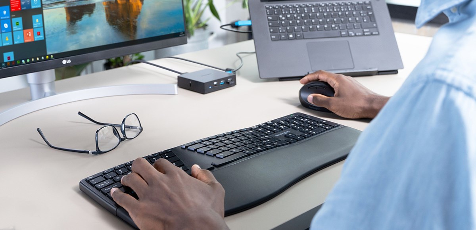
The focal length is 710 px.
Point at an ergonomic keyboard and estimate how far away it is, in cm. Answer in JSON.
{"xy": [245, 160], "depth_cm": 103.1}
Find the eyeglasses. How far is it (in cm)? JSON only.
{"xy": [107, 135], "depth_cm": 111.6}
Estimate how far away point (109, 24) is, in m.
1.285
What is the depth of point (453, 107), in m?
0.685
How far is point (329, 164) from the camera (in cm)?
104.4
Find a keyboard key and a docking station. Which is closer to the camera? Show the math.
Keyboard key: at (228, 159), depth ≈ 103.0 cm
Docking station: at (206, 80), depth ≈ 134.8 cm
Depths: 103.0 < 134.8
Closer to the camera: keyboard key
